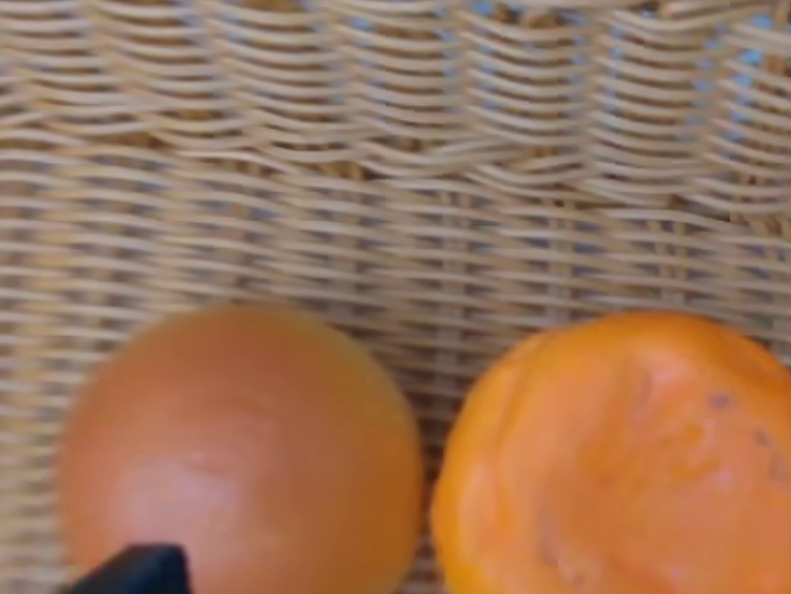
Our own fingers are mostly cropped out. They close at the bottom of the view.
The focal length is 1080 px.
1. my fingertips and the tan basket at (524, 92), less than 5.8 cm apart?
No
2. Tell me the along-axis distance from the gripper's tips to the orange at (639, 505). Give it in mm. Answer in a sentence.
Along the tool axis, the orange at (639, 505) sits beyond the tool tip by 63 mm.
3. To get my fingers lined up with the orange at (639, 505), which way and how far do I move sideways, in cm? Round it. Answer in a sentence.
Measured sideways from the fingers, the position of the orange at (639, 505) is 1 cm to the right.
